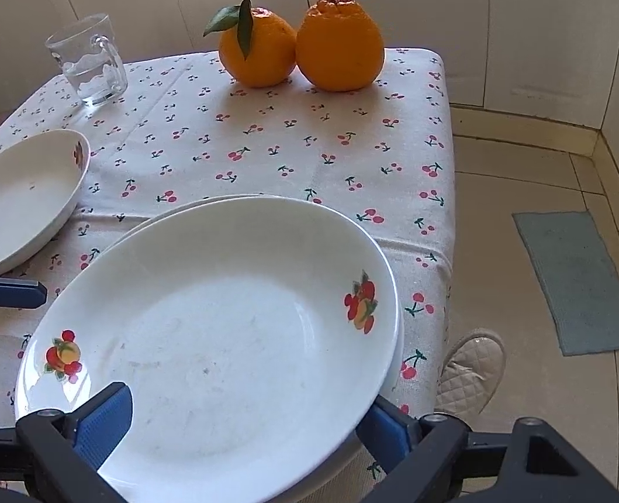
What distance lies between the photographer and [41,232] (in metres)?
0.262

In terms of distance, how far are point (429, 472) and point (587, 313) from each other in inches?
36.41

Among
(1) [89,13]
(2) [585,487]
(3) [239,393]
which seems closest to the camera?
(2) [585,487]

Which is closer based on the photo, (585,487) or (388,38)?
(585,487)

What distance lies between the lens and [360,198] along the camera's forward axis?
288mm

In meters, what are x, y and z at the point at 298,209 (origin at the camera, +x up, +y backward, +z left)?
(0.020, -0.206, 0.005)

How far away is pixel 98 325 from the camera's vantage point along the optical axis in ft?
0.638

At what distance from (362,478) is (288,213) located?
0.126 metres

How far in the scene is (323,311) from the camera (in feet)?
0.597

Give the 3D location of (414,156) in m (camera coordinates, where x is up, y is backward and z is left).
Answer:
(0.070, -0.309, -0.078)

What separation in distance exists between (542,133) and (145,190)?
116.8 cm

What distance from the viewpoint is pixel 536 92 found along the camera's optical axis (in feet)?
3.370

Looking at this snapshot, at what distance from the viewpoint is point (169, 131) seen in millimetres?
376

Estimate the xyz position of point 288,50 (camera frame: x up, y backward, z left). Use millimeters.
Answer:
(187, -375, 14)

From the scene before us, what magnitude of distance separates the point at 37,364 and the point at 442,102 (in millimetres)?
368

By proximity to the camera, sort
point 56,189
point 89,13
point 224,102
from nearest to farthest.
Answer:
1. point 56,189
2. point 224,102
3. point 89,13

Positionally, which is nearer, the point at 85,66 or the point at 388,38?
the point at 85,66

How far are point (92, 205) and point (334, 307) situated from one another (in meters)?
0.239

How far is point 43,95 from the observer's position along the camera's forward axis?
512mm

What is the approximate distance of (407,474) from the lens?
6.9cm

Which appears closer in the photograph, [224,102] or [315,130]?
[315,130]

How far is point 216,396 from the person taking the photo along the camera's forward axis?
0.165 m

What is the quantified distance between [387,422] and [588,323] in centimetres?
88.1
